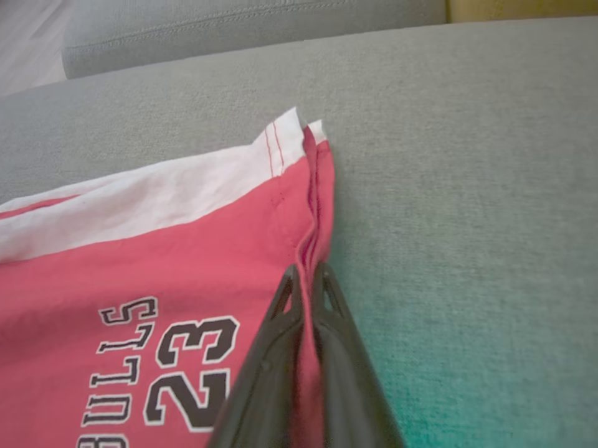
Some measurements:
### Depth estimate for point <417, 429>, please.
The depth is 4.1 in.

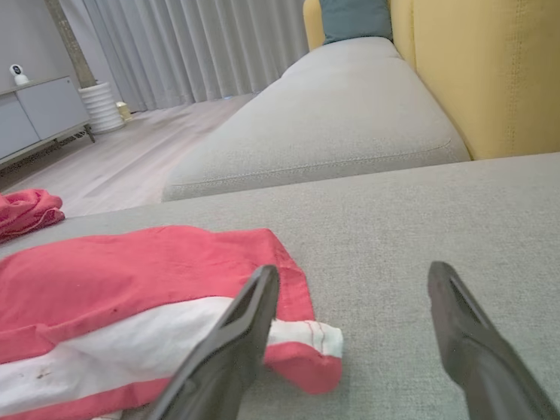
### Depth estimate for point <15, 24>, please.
The depth is 122.4 in.

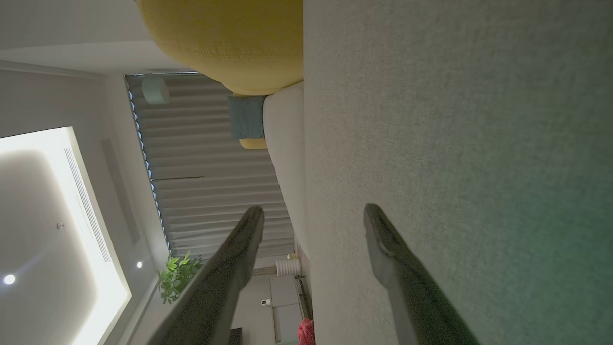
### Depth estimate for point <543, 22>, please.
The depth is 2.9 in.

